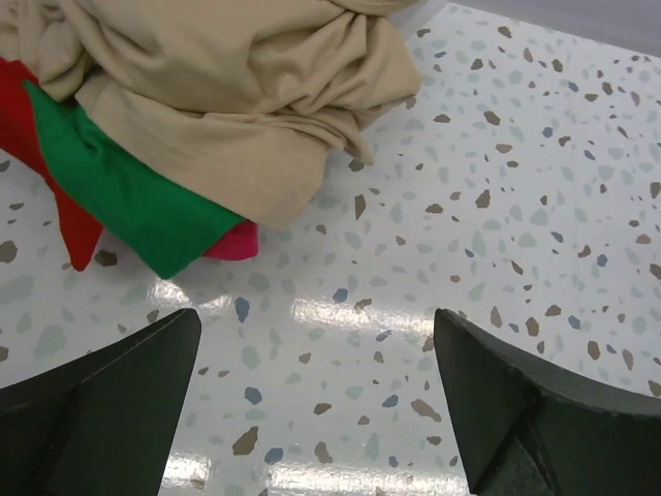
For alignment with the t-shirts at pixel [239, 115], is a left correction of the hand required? Yes.
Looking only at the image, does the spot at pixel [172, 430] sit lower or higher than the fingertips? Lower.
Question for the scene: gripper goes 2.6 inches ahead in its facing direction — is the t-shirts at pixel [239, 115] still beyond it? Yes.
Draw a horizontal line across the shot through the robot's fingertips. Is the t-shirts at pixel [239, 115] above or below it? Above.
